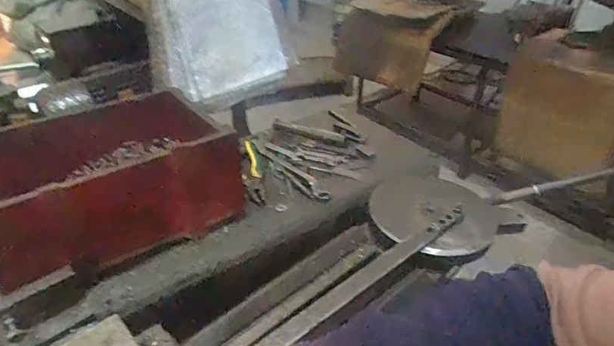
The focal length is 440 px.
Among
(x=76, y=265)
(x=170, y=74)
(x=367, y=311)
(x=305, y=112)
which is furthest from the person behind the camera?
(x=305, y=112)

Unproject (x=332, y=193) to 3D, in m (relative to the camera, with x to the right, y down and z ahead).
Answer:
(0.046, 0.037, 0.794)

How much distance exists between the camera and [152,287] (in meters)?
0.634

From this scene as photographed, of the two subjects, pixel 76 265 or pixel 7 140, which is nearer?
pixel 76 265

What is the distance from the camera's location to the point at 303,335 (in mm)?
507

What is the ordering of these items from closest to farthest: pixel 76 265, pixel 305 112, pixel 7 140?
pixel 76 265 < pixel 7 140 < pixel 305 112

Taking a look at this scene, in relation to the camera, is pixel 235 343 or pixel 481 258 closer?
pixel 235 343

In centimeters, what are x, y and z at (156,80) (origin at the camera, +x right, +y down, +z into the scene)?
(-29.5, -18.2, 84.8)

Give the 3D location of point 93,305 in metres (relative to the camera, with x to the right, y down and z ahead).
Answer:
(-0.295, 0.183, 0.596)

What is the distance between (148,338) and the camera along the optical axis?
1.654 feet

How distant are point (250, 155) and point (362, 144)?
0.239 meters

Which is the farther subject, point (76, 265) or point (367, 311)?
point (76, 265)

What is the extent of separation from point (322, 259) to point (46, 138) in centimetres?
51.6

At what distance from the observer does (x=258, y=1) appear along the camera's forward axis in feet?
3.014

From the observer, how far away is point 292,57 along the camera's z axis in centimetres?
103.4

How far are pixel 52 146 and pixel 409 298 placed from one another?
63.9cm

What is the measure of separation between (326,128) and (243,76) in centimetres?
22.1

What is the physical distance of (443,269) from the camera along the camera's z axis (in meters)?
0.600

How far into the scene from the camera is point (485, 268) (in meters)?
0.594

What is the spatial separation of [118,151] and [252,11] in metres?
0.401

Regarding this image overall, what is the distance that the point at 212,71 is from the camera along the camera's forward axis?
3.014 ft

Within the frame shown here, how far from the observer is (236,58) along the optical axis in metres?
0.938

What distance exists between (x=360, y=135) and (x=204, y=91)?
34.9cm
